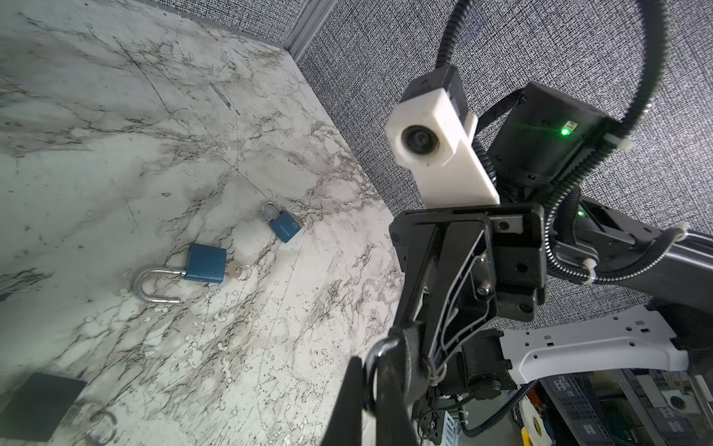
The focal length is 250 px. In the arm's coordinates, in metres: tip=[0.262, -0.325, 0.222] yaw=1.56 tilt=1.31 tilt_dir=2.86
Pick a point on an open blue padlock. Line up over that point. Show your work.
Open blue padlock: at (204, 264)
Spot straight below the gripper: (177, 427)
Error right in the image ≈ -0.035 m (measured in the arm's xy plane; from this camera angle, the point appears right of the landing spot)
Error up in the image ≈ 0.126 m
Image right, in the arm's axes = (cos(yaw), sin(yaw)) = (cos(1.56), sin(1.56)) = (0.011, 1.000)
Image up, in the arm's axes = (-sin(yaw), cos(yaw)) = (-1.000, 0.011)
Move = error right · image right + error up · image up = -0.035 · (0.011, 1.000) + 0.126 · (-1.000, 0.011) = (-0.126, -0.034) m
Target = tip + move = (0.262, -0.325) + (-0.126, -0.034) = (0.136, -0.359) m
Distance to move = √((-0.126)² + (-0.034)²) = 0.131 m
Lined up to begin with (within 0.02 m)? 0.131 ≥ 0.02, so no
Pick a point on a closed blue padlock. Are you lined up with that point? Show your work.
Closed blue padlock: at (285, 229)
Spot straight below the gripper: (177, 427)
Error right in the image ≈ 0.038 m
Error up in the image ≈ 0.216 m
Image right, in the arm's axes = (cos(yaw), sin(yaw)) = (cos(1.56), sin(1.56)) = (0.011, 1.000)
Image up, in the arm's axes = (-sin(yaw), cos(yaw)) = (-1.000, 0.011)
Move = error right · image right + error up · image up = 0.038 · (0.011, 1.000) + 0.216 · (-1.000, 0.011) = (-0.216, 0.040) m
Target = tip + move = (0.262, -0.325) + (-0.216, 0.040) = (0.046, -0.285) m
Distance to move = √((-0.216)² + 0.040²) = 0.220 m
Lined up (within 0.02 m)? 0.220 ≥ 0.02, so no
